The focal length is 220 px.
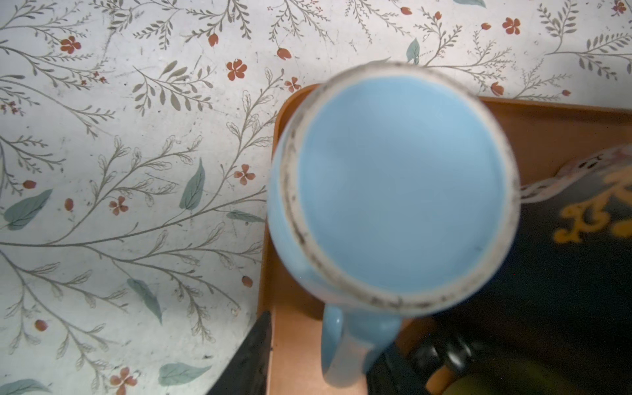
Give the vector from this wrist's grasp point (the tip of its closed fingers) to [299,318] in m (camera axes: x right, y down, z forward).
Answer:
(-0.010, 0.021, 0.049)

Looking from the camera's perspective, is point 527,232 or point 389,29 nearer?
point 527,232

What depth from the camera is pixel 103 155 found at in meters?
0.159

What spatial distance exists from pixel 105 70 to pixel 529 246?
0.908ft

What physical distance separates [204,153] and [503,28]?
0.267m

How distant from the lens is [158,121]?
16.4cm

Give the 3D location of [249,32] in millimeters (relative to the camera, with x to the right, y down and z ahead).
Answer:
(-55, -125, 179)

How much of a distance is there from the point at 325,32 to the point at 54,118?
21.2 centimetres

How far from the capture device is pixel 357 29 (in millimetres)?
184

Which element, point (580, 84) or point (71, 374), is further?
point (580, 84)

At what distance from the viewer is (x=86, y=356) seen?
0.138 meters

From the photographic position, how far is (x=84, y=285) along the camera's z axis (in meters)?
0.144

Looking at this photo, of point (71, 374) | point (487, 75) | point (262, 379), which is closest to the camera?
point (262, 379)

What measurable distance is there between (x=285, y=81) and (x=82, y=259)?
0.182 metres

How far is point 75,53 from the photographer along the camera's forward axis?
0.170 meters

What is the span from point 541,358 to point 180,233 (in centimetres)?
19.0

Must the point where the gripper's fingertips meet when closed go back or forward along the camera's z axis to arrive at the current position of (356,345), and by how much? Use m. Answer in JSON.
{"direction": "back", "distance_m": 0.031}

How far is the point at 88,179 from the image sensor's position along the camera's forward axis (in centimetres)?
15.6

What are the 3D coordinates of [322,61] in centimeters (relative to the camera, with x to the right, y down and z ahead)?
(0.5, -10.2, 17.8)

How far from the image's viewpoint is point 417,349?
132 millimetres

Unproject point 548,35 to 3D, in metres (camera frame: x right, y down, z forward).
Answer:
(0.200, -0.131, 0.191)

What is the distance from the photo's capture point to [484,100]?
16.4cm

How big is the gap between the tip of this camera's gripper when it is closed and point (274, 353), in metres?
0.065

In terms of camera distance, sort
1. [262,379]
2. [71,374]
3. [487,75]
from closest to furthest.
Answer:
[262,379], [71,374], [487,75]

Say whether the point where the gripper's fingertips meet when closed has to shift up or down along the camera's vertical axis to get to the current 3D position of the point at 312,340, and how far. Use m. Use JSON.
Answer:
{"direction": "down", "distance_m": 0.034}

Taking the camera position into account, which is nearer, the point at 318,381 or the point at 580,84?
the point at 318,381

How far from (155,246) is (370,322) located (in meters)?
0.154
